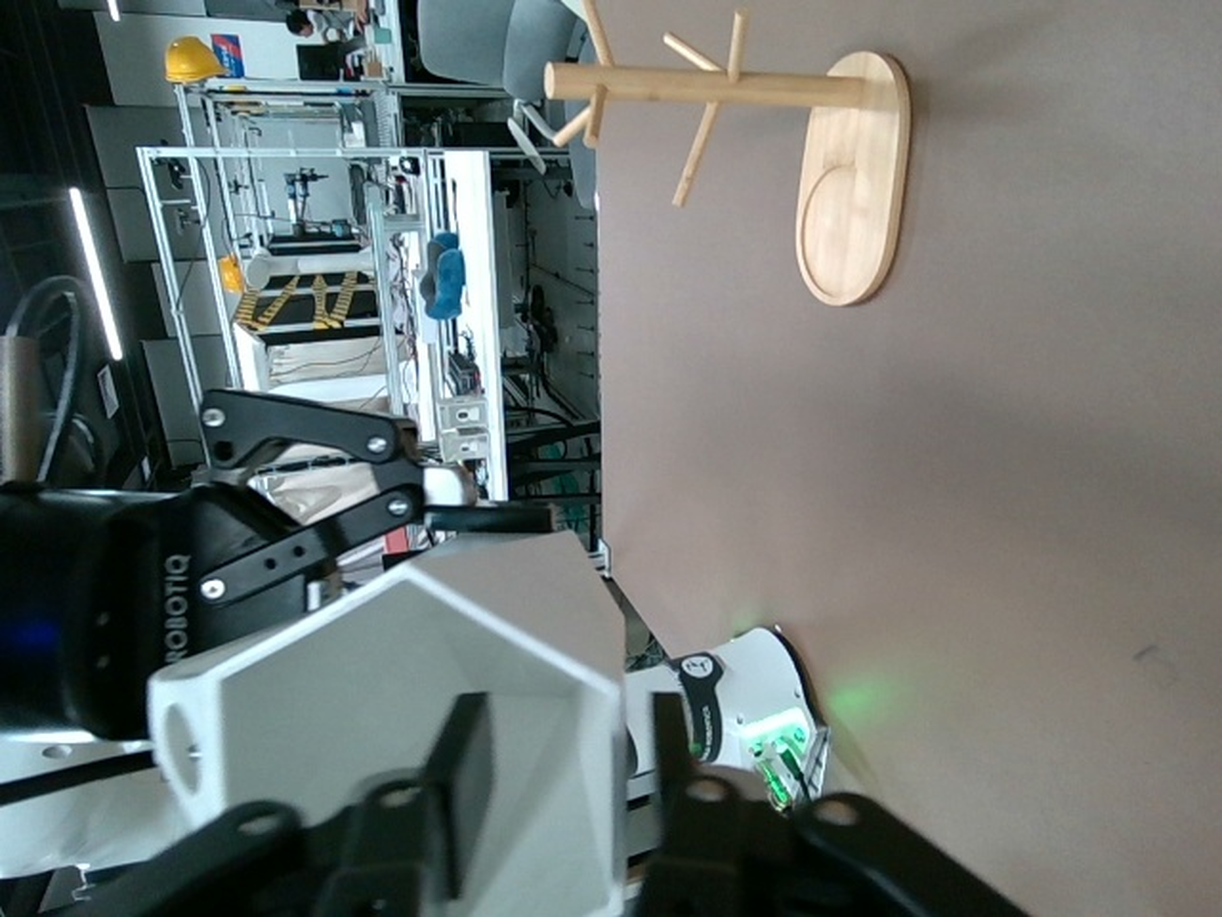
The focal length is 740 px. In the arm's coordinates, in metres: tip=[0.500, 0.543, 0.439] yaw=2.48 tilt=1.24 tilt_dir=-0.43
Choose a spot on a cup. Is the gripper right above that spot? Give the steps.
Cup: pixel (384, 705)
Where the gripper would land: (567, 730)
Offset right in the image ≈ -0.018 m
Offset up in the image ≈ 0.004 m
Image right, in the arm's axes = (cos(yaw), sin(yaw)) = (cos(2.48), sin(2.48)) = (-0.789, 0.614)
Image up, in the arm's axes = (-sin(yaw), cos(yaw)) = (-0.614, -0.789)
Move = offset right × image right + offset up × image up = -0.018 × (-0.789, 0.614) + 0.004 × (-0.614, -0.789) = (0.012, -0.014) m
Goal = tip + move = (0.500, 0.543) + (0.012, -0.014) = (0.512, 0.529) m
Distance to move = √(0.012² + (-0.014)²) = 0.018 m
Lined up (within 0.02 m)? 0.018 < 0.02, so yes
